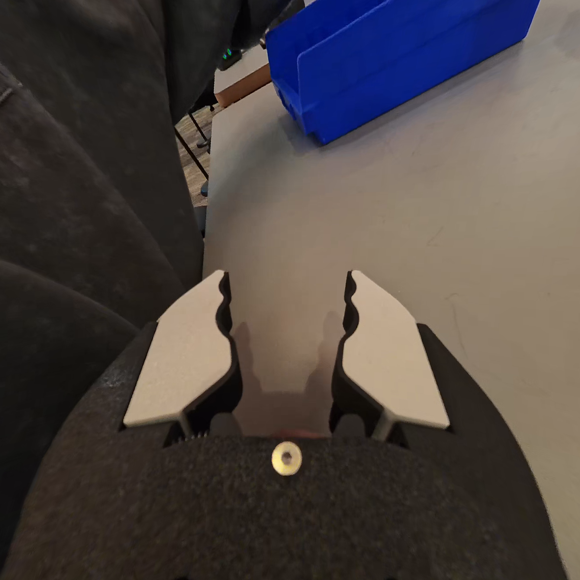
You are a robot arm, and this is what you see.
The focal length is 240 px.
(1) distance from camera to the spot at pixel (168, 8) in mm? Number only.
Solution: 249
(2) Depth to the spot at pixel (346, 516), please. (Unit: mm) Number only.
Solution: 42
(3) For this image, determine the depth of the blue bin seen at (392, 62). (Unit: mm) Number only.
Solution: 278
